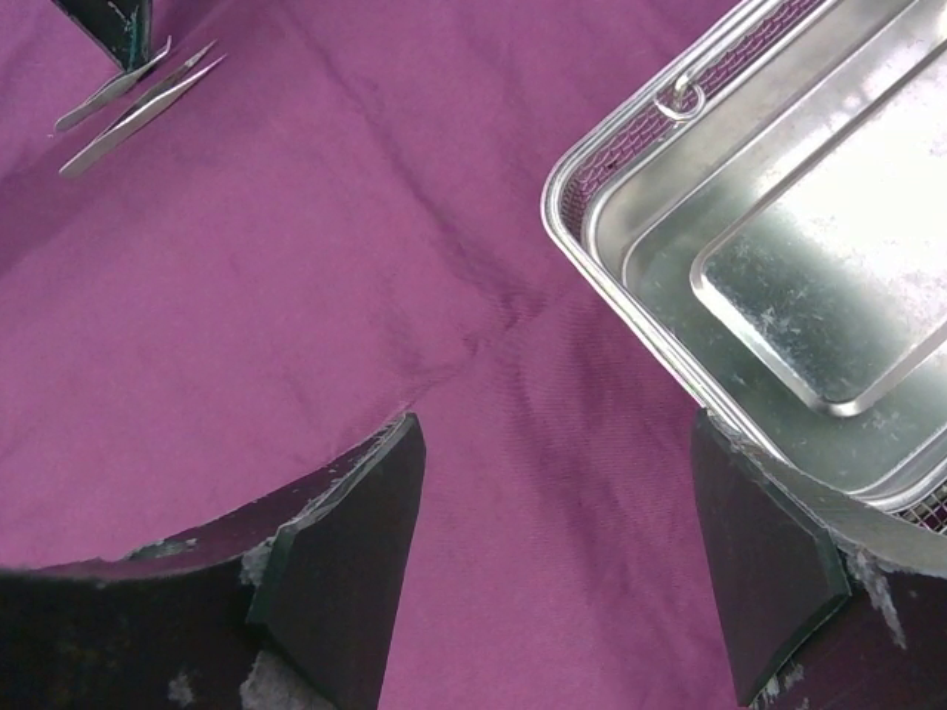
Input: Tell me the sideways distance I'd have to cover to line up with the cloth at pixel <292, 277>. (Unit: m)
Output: Left by 0.144 m.
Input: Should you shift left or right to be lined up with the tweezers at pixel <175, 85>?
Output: Left.
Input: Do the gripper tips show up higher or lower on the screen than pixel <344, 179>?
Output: Lower.
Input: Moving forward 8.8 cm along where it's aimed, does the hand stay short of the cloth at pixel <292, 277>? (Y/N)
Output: Y.
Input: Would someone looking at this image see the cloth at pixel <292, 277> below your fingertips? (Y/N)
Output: N.
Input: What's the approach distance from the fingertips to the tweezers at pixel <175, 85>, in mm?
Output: Approximately 314 mm.
